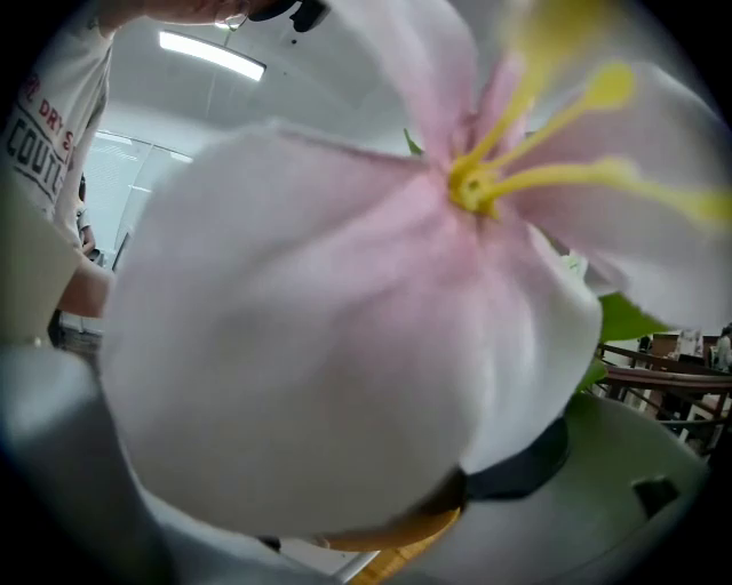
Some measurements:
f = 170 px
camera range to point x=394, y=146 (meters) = 1.18
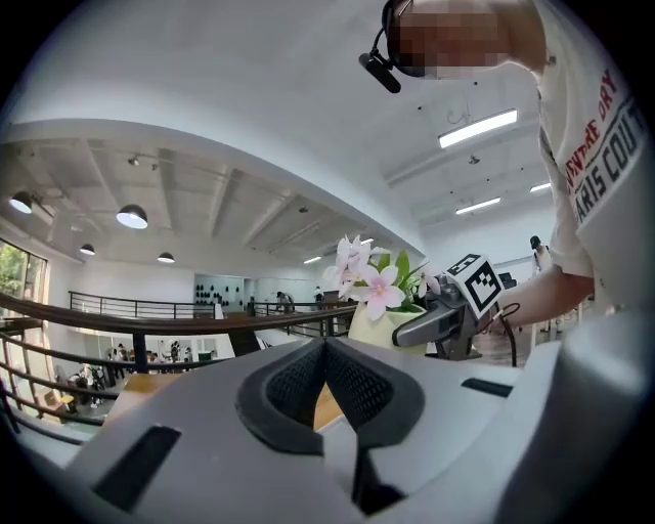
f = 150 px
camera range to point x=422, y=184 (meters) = 3.16
